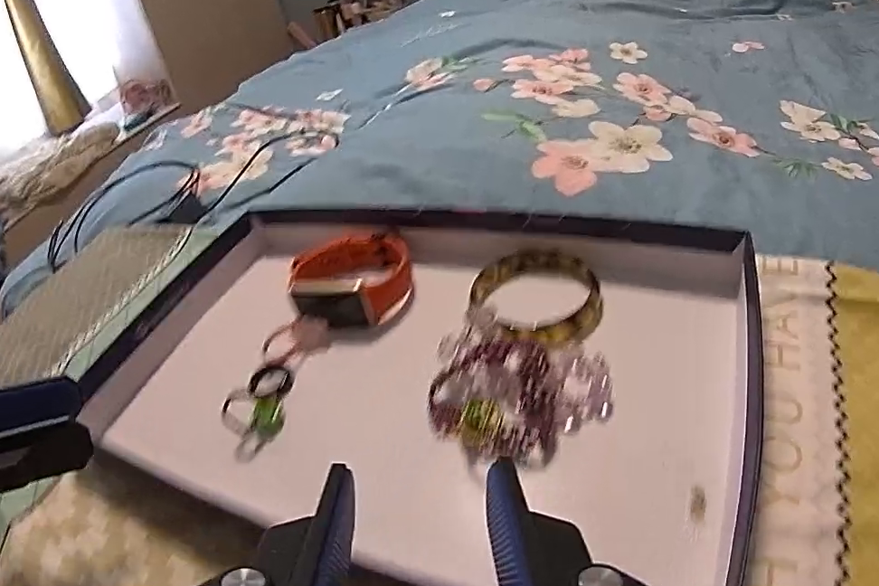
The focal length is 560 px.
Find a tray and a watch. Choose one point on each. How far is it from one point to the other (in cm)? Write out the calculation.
Tray: pixel (677, 335), depth ≈ 22.5 cm
Watch: pixel (326, 290), depth ≈ 26.7 cm
Offset in the image plane ≈ 16.0 cm
Depth offset = 26.7 − 22.5 = 4.2 cm
Distance = √(offset in the image plane² + depth offset²) = √(16.0² + 4.2²) = 16.5 cm
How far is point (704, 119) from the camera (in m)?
0.547
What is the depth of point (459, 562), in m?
0.175
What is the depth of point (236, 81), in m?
2.438
